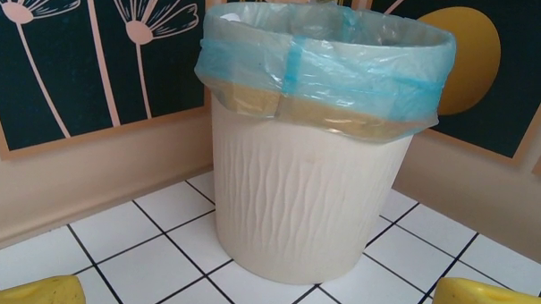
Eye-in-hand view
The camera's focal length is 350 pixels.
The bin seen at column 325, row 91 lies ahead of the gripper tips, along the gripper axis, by 22 centimeters.
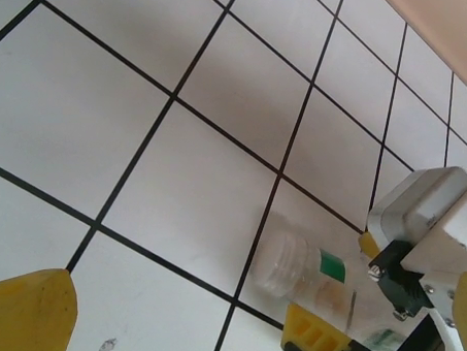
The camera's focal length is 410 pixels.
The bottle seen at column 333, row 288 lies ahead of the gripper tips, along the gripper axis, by 13 centimeters.
